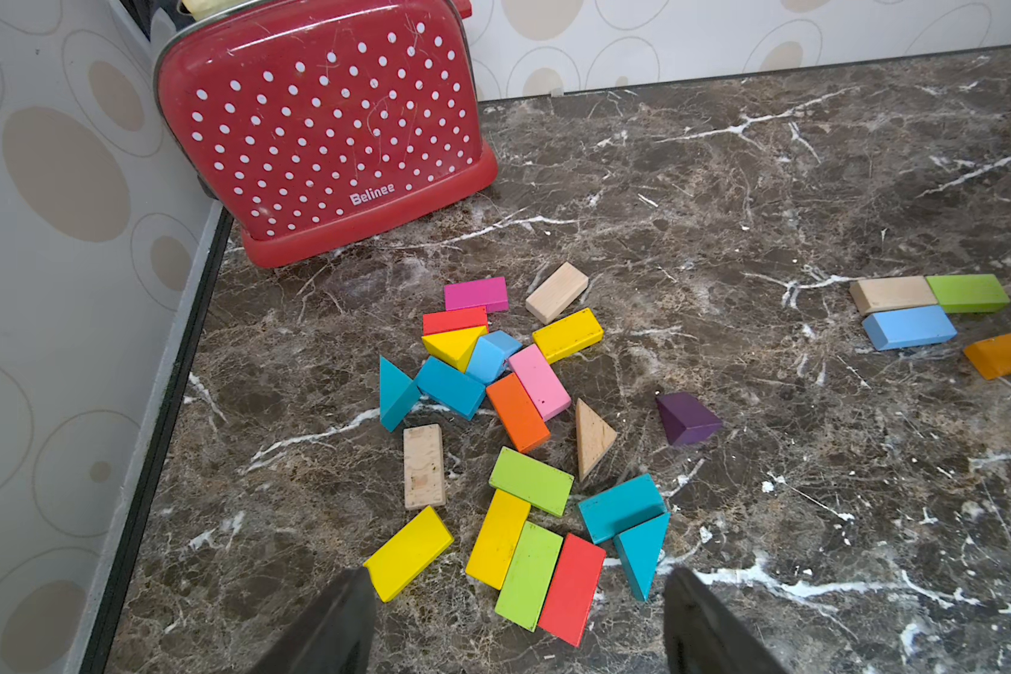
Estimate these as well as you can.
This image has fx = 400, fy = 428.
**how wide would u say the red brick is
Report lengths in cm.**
3.0 centimetres.

